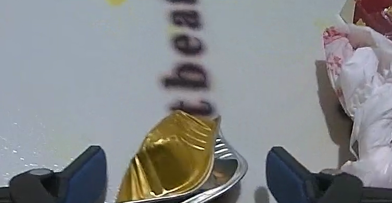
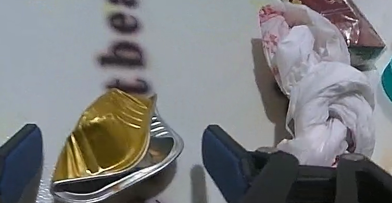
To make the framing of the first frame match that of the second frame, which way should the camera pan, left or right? Right
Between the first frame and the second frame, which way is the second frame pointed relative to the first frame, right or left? Right
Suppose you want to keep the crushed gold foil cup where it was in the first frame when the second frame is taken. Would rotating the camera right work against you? Yes
